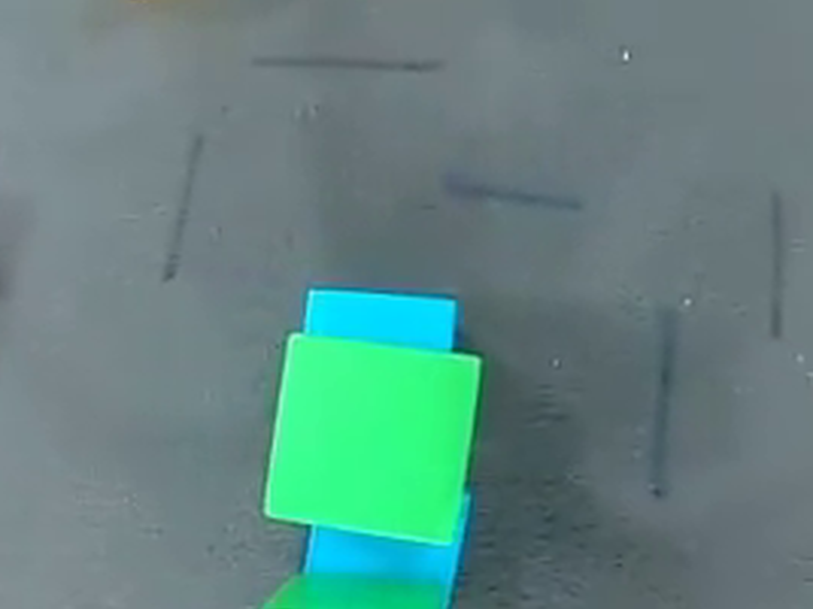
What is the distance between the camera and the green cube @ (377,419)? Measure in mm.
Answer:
around 95 mm
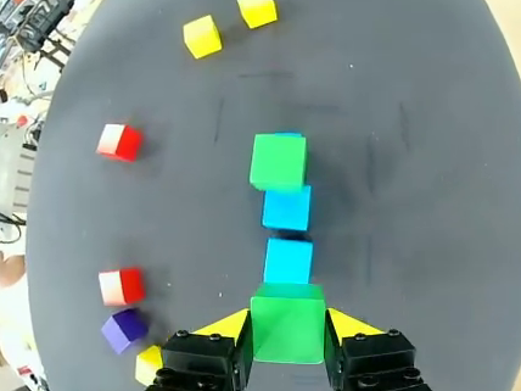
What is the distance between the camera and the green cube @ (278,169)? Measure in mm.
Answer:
around 143 mm
